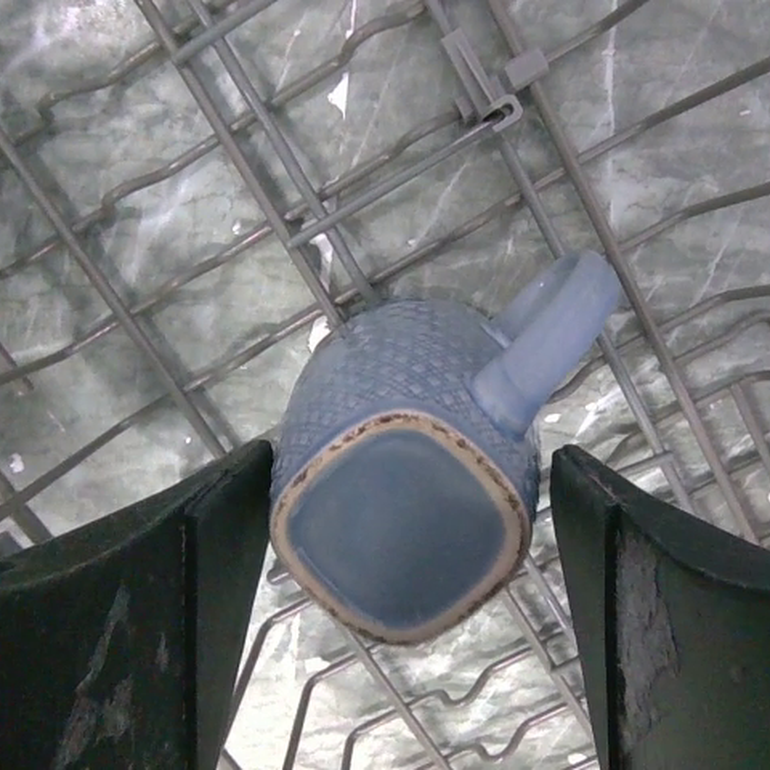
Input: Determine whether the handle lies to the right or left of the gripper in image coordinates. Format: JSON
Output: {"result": "right"}
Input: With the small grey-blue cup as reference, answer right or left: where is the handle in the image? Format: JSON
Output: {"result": "right"}
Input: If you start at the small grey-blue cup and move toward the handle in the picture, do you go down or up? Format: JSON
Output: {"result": "up"}
